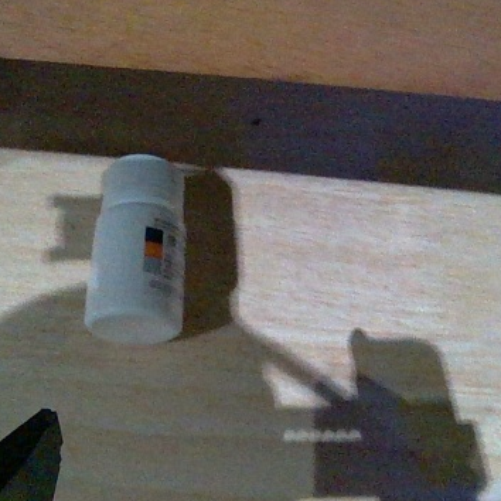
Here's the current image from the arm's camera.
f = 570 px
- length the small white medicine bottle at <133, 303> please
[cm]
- About 5.9 cm.
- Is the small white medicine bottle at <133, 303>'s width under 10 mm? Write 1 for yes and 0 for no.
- 0
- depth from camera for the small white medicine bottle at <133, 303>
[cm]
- It's about 15.7 cm away.
